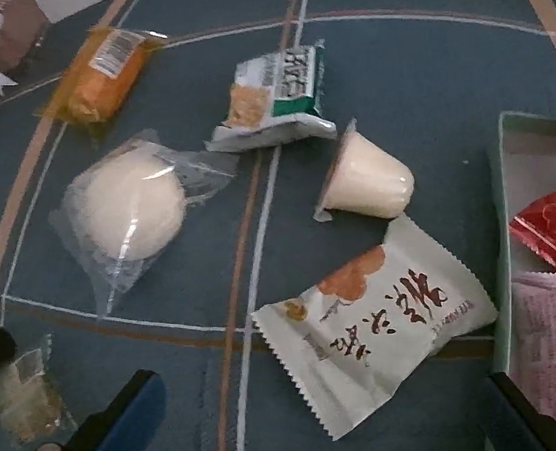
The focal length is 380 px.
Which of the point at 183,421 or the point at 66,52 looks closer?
the point at 183,421

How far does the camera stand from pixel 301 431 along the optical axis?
146mm

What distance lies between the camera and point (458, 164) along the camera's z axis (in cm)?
17.9

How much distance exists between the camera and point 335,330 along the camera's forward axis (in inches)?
5.72

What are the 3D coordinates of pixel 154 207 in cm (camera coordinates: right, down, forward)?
(-6.0, -0.9, 17.6)

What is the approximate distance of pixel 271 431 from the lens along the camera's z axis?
0.491 ft

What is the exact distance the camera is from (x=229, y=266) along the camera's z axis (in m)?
0.187

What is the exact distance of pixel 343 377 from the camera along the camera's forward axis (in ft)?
0.458

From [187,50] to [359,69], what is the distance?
5.58 inches

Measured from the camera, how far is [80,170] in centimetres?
25.0

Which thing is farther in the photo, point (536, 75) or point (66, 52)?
point (66, 52)

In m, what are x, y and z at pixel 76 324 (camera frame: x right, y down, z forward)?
(-0.124, 0.056, 0.199)

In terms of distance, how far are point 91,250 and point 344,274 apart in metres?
0.125

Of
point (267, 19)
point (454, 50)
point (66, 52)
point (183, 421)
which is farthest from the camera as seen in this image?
point (66, 52)

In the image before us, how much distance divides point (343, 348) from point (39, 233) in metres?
0.230

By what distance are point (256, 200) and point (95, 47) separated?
17.8 centimetres

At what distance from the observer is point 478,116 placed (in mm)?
188

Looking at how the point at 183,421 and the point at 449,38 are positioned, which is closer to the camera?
the point at 183,421

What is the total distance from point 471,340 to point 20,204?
0.330 m

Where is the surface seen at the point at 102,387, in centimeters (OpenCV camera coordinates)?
(-10.0, 8.6, 17.8)

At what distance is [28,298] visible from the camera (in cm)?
21.8

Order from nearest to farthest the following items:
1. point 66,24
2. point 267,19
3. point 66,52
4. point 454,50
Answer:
point 454,50, point 267,19, point 66,52, point 66,24
